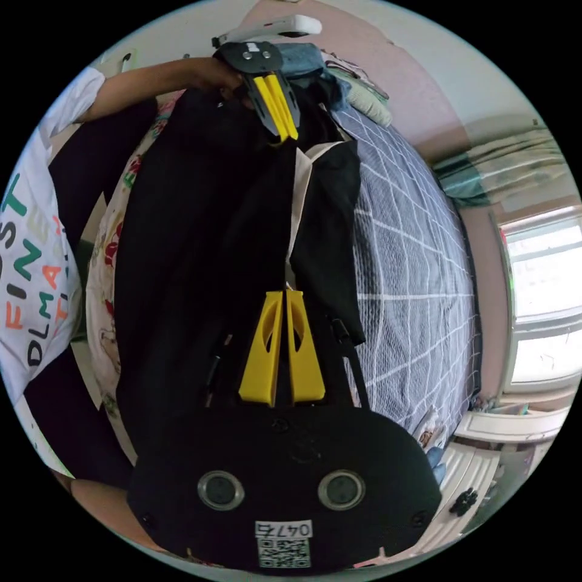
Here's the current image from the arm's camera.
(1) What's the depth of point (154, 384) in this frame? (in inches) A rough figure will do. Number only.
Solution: 5
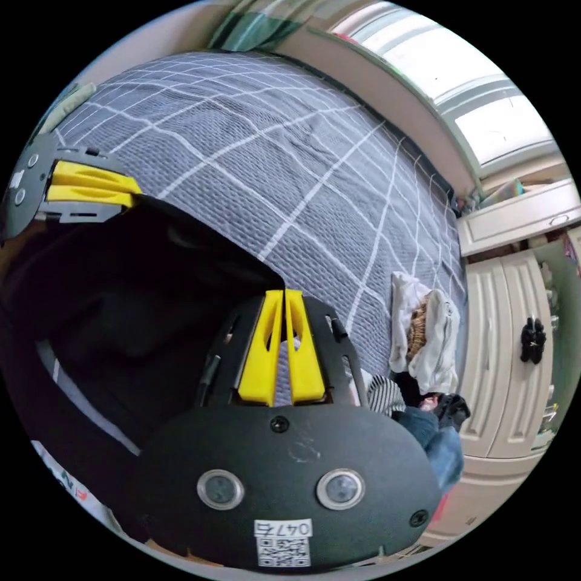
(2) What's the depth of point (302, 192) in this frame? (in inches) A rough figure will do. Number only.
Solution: 11
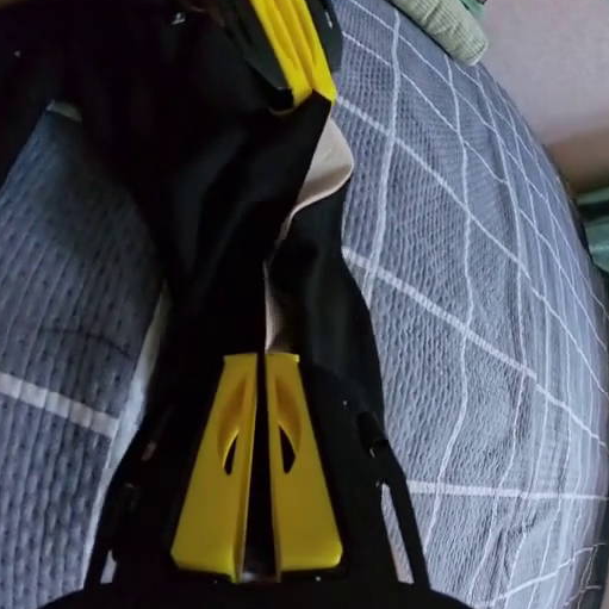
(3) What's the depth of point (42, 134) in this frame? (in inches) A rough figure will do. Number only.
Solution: 6
